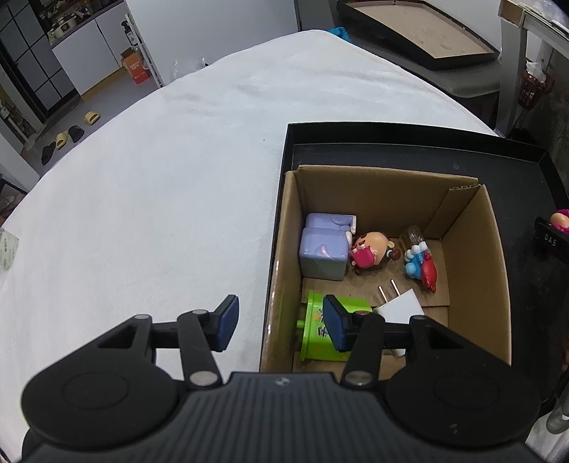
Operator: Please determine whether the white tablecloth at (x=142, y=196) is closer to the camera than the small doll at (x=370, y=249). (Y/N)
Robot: N.
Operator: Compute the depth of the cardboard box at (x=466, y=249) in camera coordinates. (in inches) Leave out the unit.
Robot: 6.9
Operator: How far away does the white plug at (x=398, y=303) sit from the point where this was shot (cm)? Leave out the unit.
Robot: 18.9
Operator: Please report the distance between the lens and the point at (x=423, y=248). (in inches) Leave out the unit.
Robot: 7.7
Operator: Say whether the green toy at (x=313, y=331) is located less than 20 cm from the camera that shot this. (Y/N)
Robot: Y.
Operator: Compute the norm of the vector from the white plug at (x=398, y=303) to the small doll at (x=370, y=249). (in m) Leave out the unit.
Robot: 0.048
